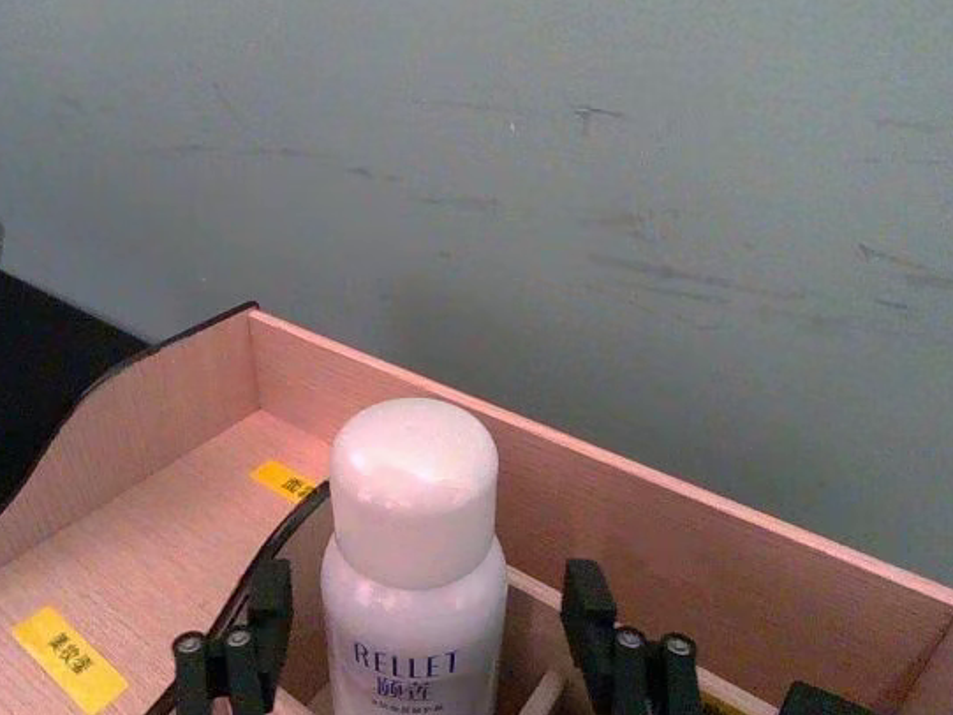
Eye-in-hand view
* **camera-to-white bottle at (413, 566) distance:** 14.2 cm
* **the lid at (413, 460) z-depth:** 13.8 cm
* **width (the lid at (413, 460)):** 3.4 cm
